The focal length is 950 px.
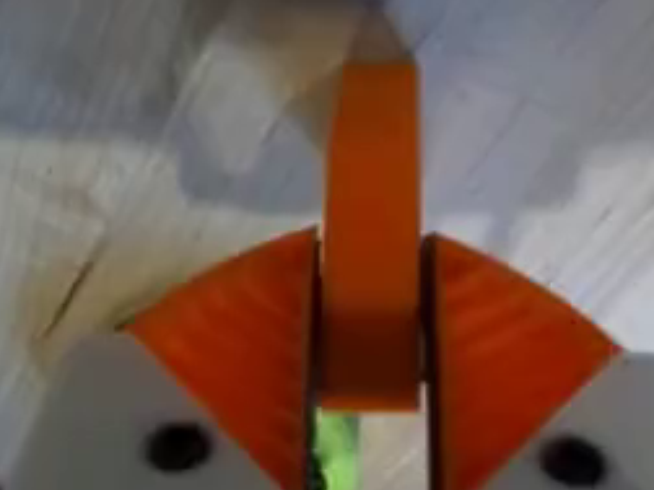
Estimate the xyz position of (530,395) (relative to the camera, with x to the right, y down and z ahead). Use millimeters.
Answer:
(29, 21, 133)

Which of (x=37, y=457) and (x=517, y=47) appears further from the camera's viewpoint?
(x=517, y=47)

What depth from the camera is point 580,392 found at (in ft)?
0.44

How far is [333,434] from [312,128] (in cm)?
9.1

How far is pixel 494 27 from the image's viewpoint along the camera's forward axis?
23.0cm

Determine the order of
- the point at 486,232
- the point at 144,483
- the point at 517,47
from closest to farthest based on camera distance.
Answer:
the point at 144,483 < the point at 517,47 < the point at 486,232

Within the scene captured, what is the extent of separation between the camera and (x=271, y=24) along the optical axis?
23.3cm

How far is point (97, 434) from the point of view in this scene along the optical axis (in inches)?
4.96

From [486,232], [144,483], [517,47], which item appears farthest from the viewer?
[486,232]

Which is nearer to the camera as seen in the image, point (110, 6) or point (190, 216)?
point (110, 6)

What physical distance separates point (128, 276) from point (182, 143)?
0.05 m

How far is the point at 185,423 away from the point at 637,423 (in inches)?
2.35

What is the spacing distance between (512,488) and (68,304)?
7.67 inches

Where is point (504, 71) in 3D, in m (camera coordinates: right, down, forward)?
(0.045, -0.044, 0.236)

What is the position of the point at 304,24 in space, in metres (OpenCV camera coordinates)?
(-0.005, -0.055, 0.233)

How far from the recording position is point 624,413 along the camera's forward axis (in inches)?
5.03

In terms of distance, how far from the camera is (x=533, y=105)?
24.1 centimetres

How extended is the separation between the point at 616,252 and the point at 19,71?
167 mm

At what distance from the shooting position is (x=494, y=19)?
0.23m

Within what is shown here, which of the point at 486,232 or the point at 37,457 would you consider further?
the point at 486,232

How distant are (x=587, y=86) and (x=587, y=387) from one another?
0.403 ft

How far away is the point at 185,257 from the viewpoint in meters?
0.27

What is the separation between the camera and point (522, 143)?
9.71 inches
